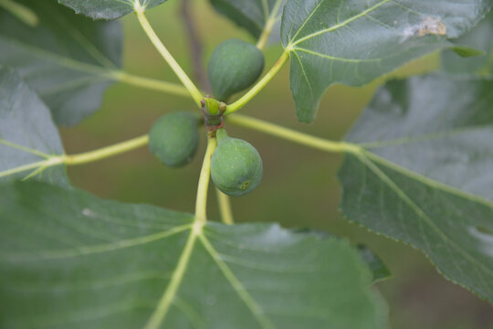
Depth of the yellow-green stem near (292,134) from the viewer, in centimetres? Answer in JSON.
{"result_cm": 40.2}
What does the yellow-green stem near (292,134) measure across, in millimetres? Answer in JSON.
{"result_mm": 6}
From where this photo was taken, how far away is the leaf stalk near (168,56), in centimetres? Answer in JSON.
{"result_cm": 34.8}
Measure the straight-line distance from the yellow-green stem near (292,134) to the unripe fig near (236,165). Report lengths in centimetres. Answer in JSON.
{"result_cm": 8.4}
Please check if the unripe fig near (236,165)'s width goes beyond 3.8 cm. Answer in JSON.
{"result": false}
